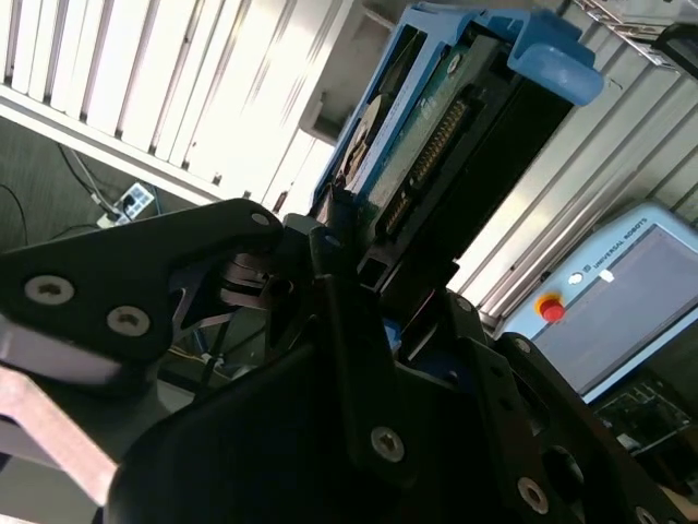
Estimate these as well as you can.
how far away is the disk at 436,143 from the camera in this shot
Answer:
The camera is 112 millimeters from the disk at 436,143.
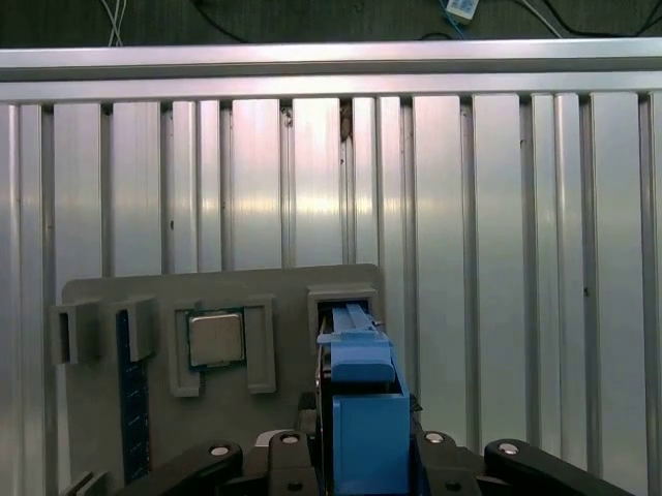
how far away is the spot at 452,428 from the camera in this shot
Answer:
The camera is 269 millimeters from the spot at 452,428.
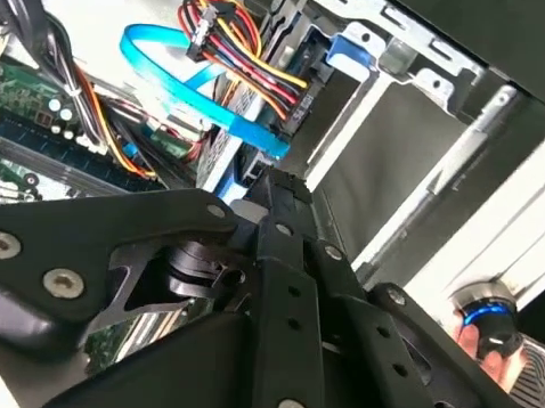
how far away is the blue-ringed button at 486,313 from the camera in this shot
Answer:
The camera is 441 millimeters from the blue-ringed button at 486,313.
